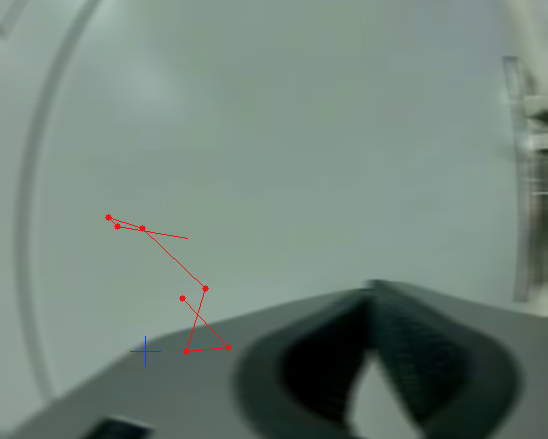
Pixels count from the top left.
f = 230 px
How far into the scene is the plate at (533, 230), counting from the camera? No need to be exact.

168 millimeters or so.

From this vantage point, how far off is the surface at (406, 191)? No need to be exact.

Around 148 millimeters.

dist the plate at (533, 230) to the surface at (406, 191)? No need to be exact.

Just about 207 millimeters.

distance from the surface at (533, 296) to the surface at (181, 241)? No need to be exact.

About 374 millimeters apart.

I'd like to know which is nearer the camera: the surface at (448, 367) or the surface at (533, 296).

The surface at (448, 367) sits closer.

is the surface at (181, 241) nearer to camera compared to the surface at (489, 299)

Yes

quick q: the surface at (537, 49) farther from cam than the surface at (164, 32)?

Yes

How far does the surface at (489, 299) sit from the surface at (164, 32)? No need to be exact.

About 344 millimeters.

